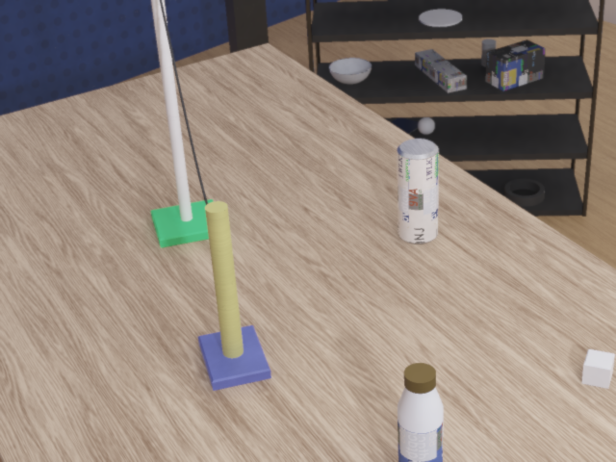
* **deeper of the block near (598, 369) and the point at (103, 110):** point at (103, 110)
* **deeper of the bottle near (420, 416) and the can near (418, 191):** can
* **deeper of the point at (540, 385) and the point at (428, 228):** point at (428, 228)
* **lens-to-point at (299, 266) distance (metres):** 1.45
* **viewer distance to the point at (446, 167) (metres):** 1.65
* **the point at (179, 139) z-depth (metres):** 1.47
